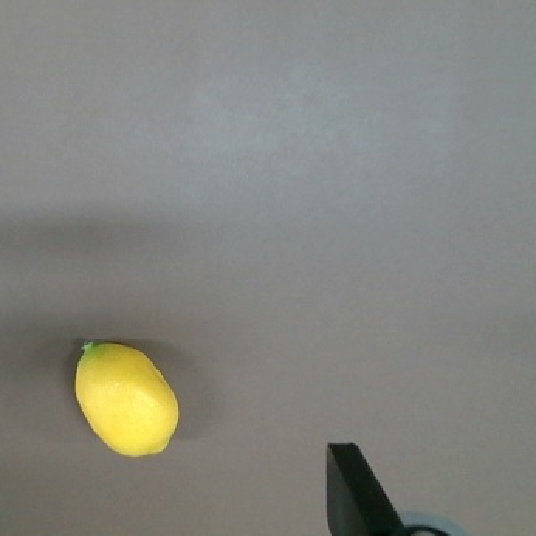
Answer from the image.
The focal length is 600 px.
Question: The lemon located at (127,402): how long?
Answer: About 4 in.

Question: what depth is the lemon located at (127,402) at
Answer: About 16 in.

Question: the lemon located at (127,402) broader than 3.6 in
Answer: No.

